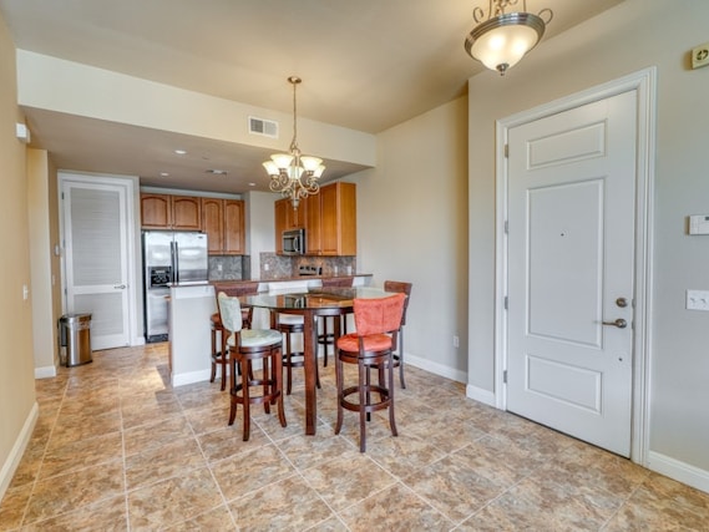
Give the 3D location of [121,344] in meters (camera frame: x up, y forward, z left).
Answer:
(-1.14, 5.39, 3.38)

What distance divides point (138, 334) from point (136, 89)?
12.2 ft

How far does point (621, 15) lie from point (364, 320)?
8.27 ft

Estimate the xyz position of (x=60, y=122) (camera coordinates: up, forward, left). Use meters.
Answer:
(1.20, 3.12, 2.45)

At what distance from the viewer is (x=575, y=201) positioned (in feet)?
7.98

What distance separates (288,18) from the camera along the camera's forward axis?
2.34 meters

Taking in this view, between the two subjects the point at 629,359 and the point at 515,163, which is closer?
the point at 629,359

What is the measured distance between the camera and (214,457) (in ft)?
7.93

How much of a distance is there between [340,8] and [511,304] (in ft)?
8.02

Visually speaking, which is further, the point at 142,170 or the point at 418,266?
the point at 142,170

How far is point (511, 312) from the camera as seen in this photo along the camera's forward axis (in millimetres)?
2872

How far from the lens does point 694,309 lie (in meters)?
1.92

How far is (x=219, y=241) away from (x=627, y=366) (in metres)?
6.04

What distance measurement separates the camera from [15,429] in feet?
8.02

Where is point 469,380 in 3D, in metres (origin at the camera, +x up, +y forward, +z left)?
(-1.06, 3.27, -1.06)

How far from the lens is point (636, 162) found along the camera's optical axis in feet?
6.94

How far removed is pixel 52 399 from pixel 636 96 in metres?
5.26

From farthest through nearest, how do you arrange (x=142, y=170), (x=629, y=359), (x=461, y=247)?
(x=142, y=170) > (x=461, y=247) > (x=629, y=359)

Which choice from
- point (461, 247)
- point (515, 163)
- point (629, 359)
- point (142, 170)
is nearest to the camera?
point (629, 359)

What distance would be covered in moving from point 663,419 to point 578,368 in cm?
52

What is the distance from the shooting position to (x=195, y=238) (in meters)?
6.01

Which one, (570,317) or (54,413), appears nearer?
(570,317)

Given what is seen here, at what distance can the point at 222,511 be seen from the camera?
6.27 ft
